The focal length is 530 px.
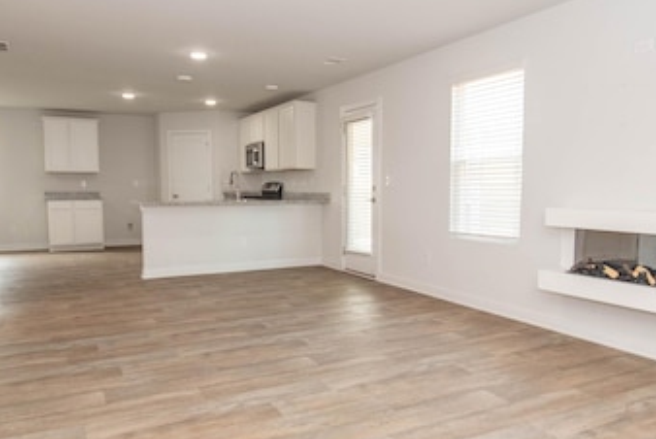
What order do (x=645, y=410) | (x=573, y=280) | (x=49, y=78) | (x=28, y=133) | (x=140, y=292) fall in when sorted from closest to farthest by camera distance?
(x=645, y=410)
(x=573, y=280)
(x=140, y=292)
(x=49, y=78)
(x=28, y=133)

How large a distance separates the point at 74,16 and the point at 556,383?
4.37 meters

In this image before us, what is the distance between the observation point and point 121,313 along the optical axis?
4.83 m

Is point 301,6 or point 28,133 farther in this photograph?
point 28,133

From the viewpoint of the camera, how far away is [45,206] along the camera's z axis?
9.81 m

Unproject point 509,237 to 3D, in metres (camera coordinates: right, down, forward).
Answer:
(1.57, 0.16, 4.51)

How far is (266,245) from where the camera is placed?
24.4 feet

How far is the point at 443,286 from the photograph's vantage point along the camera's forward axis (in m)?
5.30

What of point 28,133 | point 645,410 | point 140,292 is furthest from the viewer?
point 28,133

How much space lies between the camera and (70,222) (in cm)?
973

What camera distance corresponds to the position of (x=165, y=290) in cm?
592

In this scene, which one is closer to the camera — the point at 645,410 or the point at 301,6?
the point at 645,410

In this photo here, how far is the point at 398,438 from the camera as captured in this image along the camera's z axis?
2.38 m

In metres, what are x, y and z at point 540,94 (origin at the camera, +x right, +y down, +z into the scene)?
(1.69, -0.99, 4.14)

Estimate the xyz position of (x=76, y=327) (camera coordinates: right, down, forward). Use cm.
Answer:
(-199, 86, 438)

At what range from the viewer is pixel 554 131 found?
404 cm

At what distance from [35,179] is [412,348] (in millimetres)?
8553

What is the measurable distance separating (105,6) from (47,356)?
2.54 m

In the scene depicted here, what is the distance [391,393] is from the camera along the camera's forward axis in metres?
2.89

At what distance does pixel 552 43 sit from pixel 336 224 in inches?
154

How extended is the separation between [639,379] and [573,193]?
56.1 inches

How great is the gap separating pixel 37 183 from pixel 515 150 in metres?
8.61
